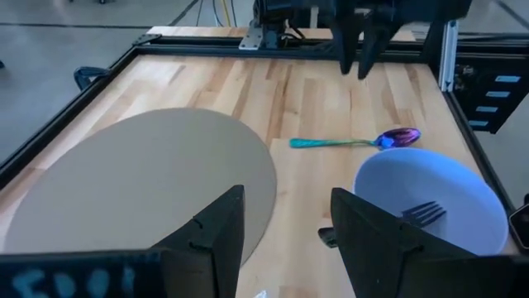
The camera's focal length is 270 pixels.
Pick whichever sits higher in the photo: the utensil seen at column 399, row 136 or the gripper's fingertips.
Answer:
The utensil seen at column 399, row 136 is higher in the photo.
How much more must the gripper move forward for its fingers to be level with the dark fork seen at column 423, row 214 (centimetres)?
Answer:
18.4 centimetres ahead.
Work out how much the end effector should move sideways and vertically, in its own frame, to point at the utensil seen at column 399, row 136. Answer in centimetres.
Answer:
It's 19.7 centimetres right and 6.6 centimetres down.
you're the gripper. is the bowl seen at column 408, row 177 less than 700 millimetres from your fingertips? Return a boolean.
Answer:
True
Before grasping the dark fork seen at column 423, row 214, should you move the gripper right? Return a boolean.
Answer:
True
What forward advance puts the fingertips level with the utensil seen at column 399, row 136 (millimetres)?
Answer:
About 304 millimetres along the axis.
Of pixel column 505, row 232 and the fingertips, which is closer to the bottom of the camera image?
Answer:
Pixel column 505, row 232 is closer to the bottom edge than the fingertips.
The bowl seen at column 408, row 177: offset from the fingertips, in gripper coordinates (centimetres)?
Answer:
Move 17.5 centimetres right, 9.6 centimetres down and 22.0 centimetres forward.
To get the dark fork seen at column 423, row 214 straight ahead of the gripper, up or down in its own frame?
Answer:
It's down.
